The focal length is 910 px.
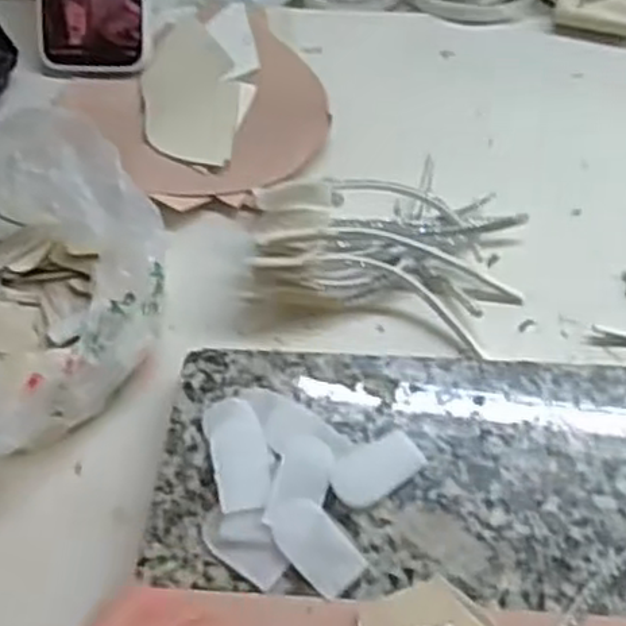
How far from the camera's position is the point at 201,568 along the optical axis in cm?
41.0

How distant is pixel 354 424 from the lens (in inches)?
17.42

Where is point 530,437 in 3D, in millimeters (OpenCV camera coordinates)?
(102, 58, 431)

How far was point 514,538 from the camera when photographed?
0.405 metres

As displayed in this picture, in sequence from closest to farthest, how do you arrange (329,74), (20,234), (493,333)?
1. (493,333)
2. (20,234)
3. (329,74)

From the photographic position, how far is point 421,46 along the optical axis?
0.637m

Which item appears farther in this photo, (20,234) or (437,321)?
(20,234)

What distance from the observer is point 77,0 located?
24.73 inches

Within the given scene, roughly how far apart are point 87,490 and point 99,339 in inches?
2.93

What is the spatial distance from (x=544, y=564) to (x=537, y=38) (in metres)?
0.392

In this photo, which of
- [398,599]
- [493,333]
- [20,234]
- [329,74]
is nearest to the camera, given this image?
[398,599]

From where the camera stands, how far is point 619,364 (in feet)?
1.552

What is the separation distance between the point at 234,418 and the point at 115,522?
0.272ft

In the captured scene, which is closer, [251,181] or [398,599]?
[398,599]

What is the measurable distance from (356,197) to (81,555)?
253 mm

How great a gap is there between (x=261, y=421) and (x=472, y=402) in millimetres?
102

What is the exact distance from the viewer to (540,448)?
427mm

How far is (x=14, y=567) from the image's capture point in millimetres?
447

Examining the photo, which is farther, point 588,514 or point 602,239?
point 602,239

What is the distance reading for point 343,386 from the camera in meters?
0.457

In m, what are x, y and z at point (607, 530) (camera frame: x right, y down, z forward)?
(0.129, 0.094, 0.403)

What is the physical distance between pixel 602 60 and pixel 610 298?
205 millimetres

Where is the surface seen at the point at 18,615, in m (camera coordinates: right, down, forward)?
(-0.134, 0.136, 0.436)
